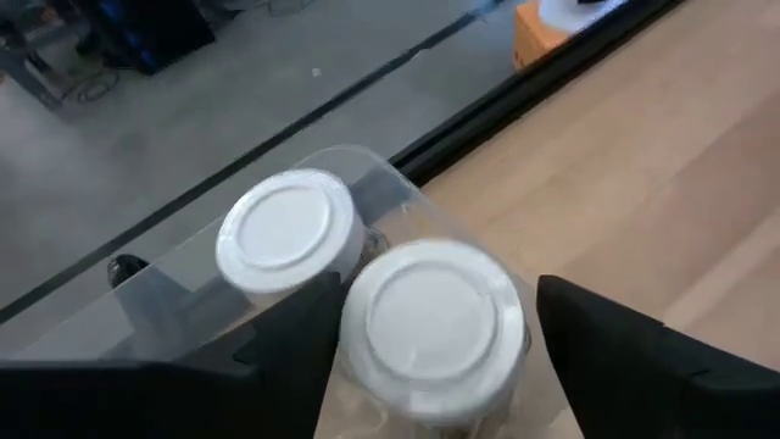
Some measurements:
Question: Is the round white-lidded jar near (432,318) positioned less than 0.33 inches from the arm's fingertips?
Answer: No

